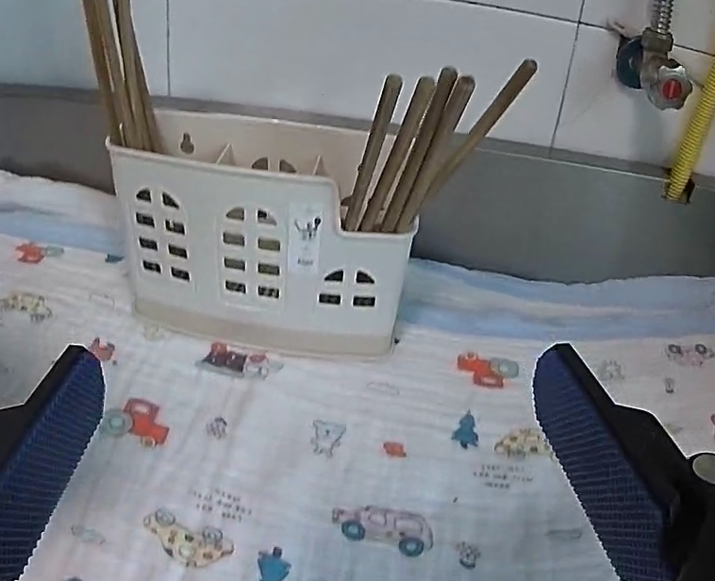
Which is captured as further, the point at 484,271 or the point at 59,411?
the point at 484,271

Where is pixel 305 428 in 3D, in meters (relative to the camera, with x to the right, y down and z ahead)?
(-0.031, 0.087, 0.355)

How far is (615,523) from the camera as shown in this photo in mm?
84

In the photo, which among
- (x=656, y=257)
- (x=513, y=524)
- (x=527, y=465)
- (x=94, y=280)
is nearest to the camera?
(x=513, y=524)

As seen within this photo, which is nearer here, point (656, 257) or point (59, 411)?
point (59, 411)

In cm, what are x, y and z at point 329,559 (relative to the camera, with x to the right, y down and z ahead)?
(-1.2, 14.5, 28.8)

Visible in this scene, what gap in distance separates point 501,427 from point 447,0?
310 mm

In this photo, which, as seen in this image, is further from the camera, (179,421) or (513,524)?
(179,421)

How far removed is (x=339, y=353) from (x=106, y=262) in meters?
0.21

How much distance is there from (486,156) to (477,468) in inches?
9.44

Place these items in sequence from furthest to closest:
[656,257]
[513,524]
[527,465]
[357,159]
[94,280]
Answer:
[656,257], [94,280], [357,159], [527,465], [513,524]

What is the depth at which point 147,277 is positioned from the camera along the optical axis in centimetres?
38.6

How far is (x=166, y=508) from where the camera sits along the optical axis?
0.973 ft

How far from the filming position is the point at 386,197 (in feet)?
1.03

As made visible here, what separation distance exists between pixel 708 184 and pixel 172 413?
1.539 feet

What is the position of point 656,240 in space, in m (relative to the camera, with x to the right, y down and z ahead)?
(0.270, -0.035, 0.475)

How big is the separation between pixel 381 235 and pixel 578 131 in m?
0.23

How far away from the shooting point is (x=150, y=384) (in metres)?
0.36

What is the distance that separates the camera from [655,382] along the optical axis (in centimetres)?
40.8

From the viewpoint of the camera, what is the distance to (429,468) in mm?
341

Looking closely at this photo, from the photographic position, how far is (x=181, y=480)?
1.024ft

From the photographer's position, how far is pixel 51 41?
17.30 inches

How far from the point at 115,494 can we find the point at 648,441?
0.29 meters
